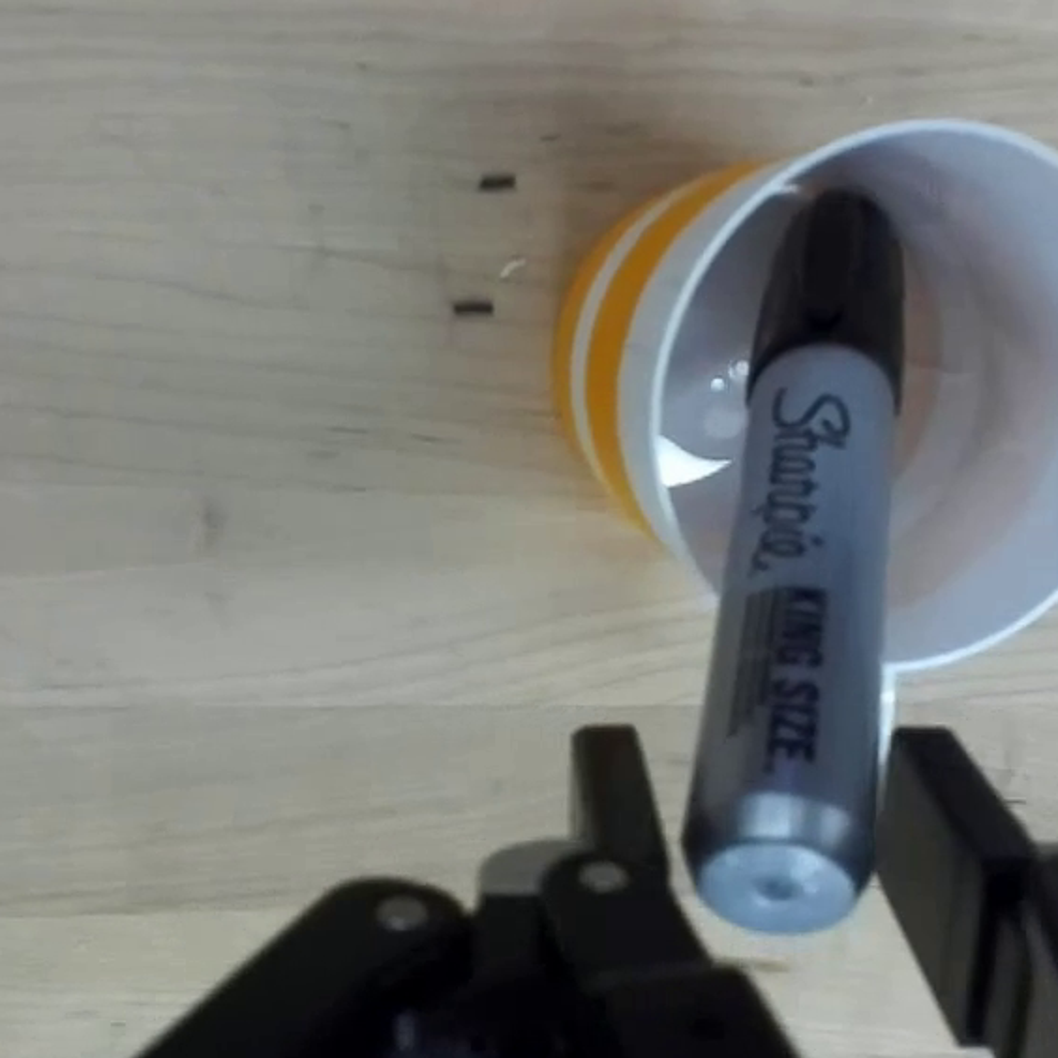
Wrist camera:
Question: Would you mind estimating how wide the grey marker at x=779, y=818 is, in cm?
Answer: Approximately 1.9 centimeters.

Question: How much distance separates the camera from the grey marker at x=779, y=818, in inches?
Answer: Around 5.6 inches.

